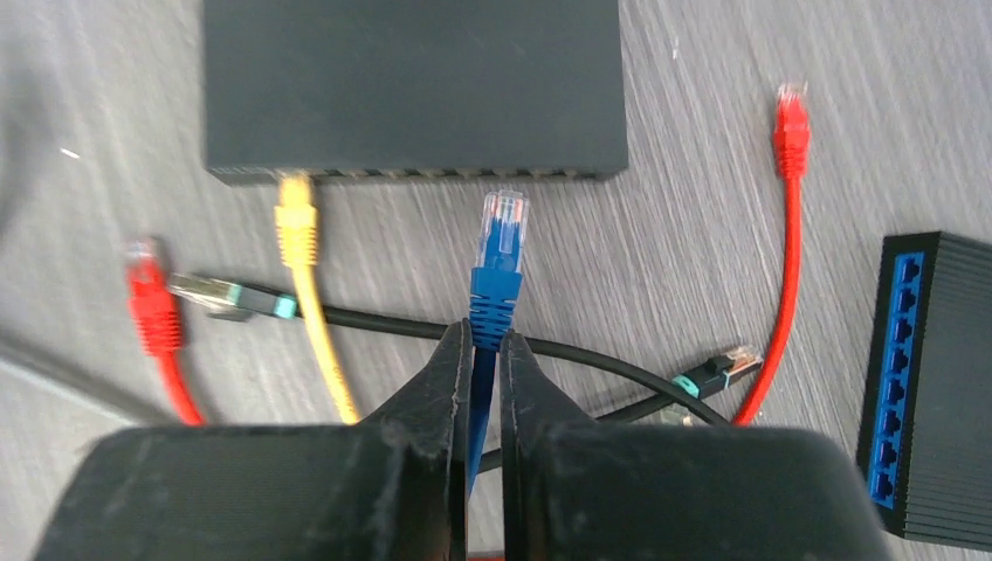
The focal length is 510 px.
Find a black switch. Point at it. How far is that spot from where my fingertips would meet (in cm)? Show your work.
Where the fingertips would meet: pixel (488, 339), depth ≈ 14.9 cm
Black switch: pixel (410, 83), depth ≈ 18.7 cm
Ahead = object depth − fingertip depth = 18.7 − 14.9 = 3.8 cm
Right of the fingertips ≈ -3.0 cm
Down from the fingertips ≈ -9.1 cm
Distance = √(ahead² + right² + down²) = √(3.8² + (-3.0)² + (-9.1)²) = 10.3 cm
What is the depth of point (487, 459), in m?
0.199
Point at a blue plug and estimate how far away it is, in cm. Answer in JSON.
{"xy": [503, 233], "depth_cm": 13.7}
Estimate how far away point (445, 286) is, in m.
0.212
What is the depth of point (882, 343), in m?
0.248
